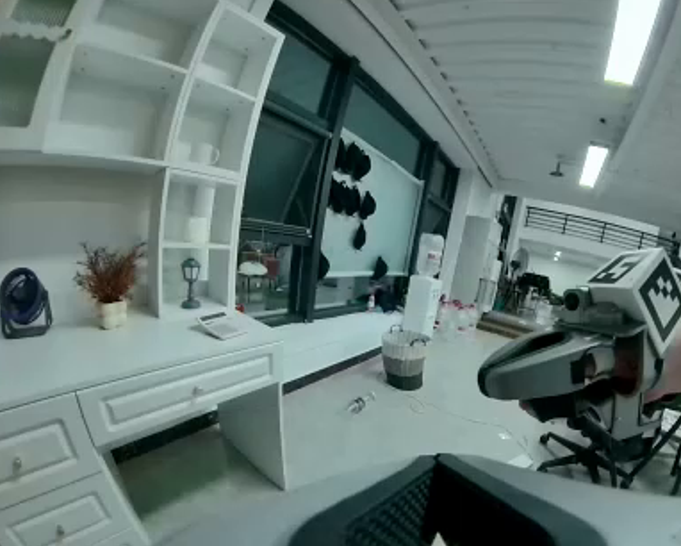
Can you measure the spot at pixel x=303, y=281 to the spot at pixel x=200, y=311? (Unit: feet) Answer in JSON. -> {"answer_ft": 4.2}
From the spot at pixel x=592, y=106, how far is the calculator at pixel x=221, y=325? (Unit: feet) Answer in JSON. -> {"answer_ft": 10.9}
